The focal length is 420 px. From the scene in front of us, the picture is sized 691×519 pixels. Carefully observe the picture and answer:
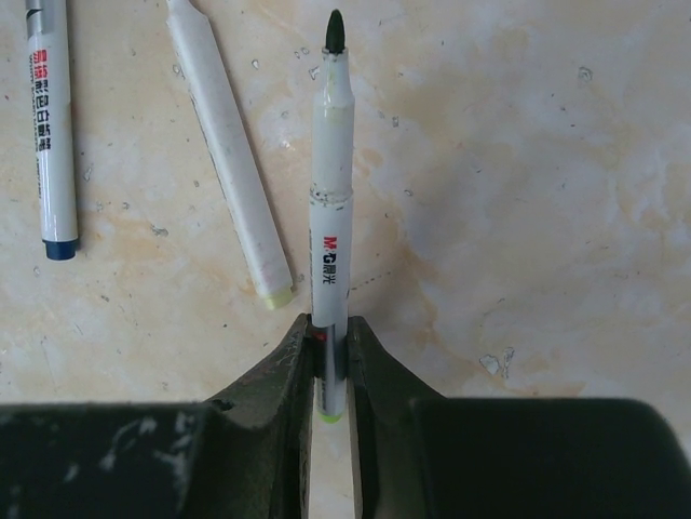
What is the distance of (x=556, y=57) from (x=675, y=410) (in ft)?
0.418

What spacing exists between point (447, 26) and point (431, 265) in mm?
72

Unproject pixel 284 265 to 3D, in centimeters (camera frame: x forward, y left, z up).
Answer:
(14.3, 2.1, -0.1)

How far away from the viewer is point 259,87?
0.432ft

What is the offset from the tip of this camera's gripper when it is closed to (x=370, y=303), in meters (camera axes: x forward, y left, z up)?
(0.000, -0.013, 0.006)

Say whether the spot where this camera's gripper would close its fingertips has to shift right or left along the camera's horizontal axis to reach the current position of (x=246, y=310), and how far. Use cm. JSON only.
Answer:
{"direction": "left", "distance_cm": 3.3}

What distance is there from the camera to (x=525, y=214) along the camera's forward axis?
0.439 ft

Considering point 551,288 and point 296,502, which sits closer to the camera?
point 296,502

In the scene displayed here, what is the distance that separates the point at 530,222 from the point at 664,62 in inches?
2.18

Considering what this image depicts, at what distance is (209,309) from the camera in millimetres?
158

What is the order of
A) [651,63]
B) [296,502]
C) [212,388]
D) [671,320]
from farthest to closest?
[212,388] > [671,320] > [651,63] > [296,502]

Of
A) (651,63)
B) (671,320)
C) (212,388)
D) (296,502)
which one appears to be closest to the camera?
(296,502)

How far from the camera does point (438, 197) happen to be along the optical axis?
135 mm

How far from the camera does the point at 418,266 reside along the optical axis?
0.143 m

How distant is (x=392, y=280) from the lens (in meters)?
0.146

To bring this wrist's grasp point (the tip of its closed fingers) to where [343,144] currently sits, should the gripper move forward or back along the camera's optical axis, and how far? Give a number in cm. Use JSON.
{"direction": "back", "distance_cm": 5.5}

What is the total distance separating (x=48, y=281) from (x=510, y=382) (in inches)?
7.04

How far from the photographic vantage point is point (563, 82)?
12.1cm

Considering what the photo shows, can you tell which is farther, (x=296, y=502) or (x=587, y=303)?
(x=587, y=303)

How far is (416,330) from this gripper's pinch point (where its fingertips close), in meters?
0.029

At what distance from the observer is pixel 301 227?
144 millimetres

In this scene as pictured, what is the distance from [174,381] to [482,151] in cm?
14.3

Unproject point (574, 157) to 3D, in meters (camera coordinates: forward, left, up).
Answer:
(0.127, -0.070, 0.032)

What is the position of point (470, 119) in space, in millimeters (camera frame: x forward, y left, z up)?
(127, -38, 43)

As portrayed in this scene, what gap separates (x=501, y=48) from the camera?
0.121m

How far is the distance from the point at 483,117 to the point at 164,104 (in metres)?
0.101

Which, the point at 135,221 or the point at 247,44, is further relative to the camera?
the point at 135,221
